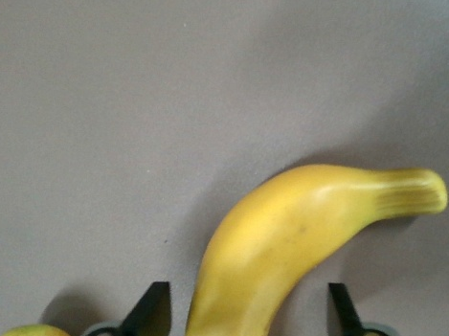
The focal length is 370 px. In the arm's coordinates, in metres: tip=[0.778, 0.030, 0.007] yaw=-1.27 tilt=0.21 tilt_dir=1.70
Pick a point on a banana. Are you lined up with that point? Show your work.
Banana: pixel (277, 234)
Going straight down, the gripper lands at: (248, 310)
Error right in the picture ≈ 0.020 m
Error up in the picture ≈ 0.041 m
Picture right, in the arm's axes = (cos(yaw), sin(yaw)) = (cos(-1.27), sin(-1.27)) = (0.296, -0.955)
Picture up, in the arm's axes = (-sin(yaw), cos(yaw)) = (0.955, 0.296)
Move = error right * picture right + error up * picture up = 0.020 * (0.296, -0.955) + 0.041 * (0.955, 0.296) = (0.045, -0.007) m
Target = tip + move = (0.778, 0.030) + (0.045, -0.007) = (0.823, 0.023) m
Length of the move = sqrt(0.045^2 + (-0.007)^2) = 0.046 m
Lined up (within 0.02 m)? 0.046 >= 0.02, so no
